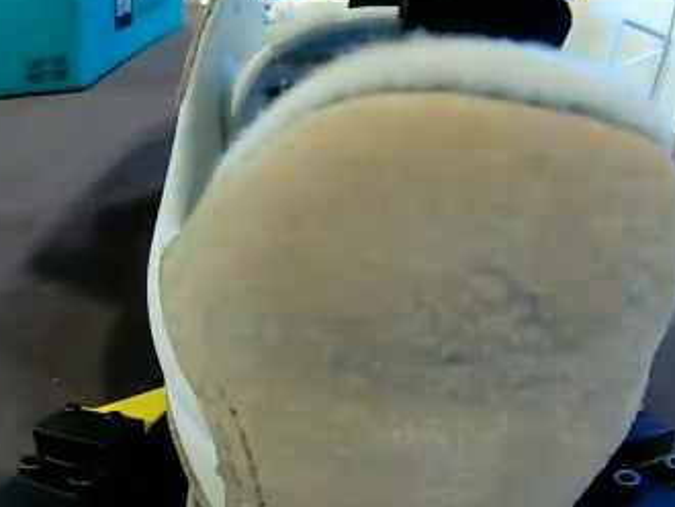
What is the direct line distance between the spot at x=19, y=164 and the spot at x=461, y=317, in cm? 30.1 centimetres or so.
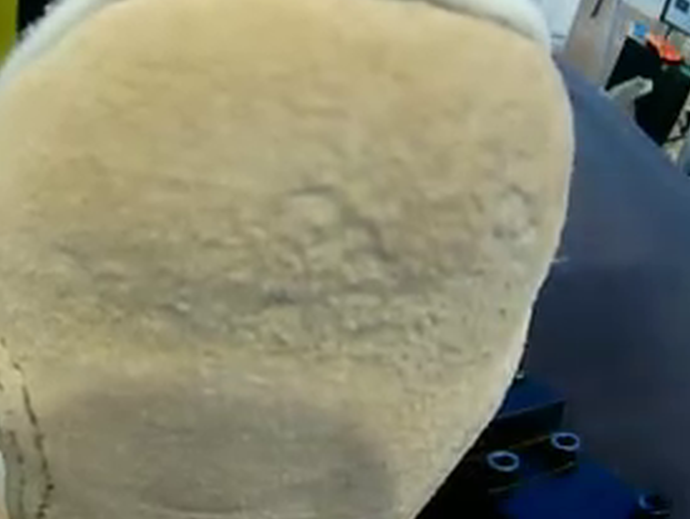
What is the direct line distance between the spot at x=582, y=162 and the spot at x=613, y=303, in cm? 12.8 centimetres or so.
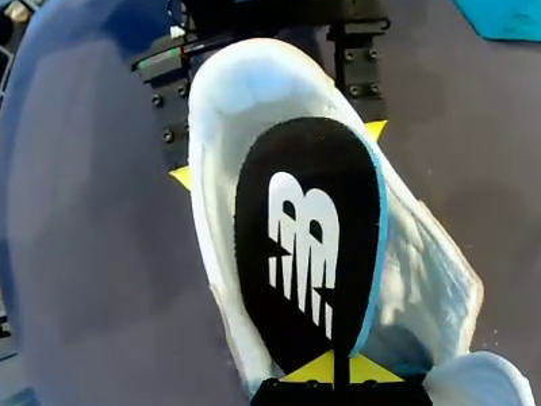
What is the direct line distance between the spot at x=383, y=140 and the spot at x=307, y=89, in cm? 10.8 centimetres or so.
